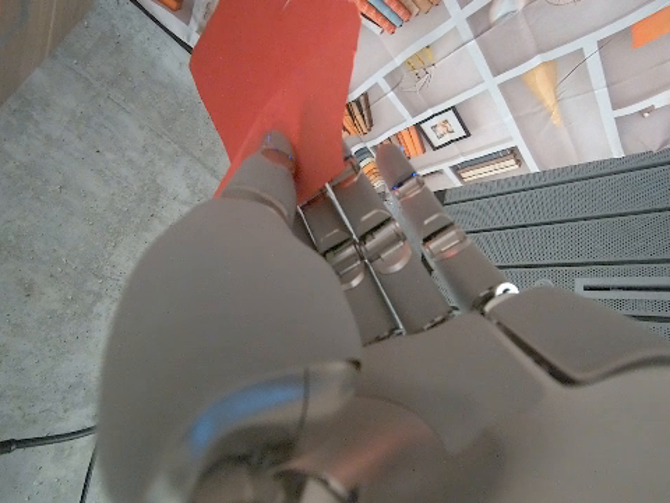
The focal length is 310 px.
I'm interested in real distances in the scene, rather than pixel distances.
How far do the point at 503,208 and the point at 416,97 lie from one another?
1068 millimetres

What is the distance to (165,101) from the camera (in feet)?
2.724

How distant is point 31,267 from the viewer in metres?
0.637

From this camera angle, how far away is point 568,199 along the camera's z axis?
1.347 metres

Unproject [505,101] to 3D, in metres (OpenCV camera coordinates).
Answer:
(0.353, -0.283, 0.634)

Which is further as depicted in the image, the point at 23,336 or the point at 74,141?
the point at 74,141

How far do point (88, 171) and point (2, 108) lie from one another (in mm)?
154

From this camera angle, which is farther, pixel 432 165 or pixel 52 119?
pixel 432 165

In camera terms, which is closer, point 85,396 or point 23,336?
point 23,336

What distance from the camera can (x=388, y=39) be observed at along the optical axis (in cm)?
61.7

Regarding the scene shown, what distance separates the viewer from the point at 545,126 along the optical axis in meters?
0.647

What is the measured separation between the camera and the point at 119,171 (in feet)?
2.463

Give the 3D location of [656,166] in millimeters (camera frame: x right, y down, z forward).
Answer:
(1269, -305, 1184)

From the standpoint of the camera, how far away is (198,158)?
34.59 inches

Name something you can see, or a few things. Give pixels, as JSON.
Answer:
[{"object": "red origami paper", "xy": [284, 84]}]

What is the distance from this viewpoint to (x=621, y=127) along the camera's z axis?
23.18 inches

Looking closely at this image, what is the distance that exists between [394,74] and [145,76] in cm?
61.4

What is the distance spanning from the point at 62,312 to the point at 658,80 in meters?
1.174
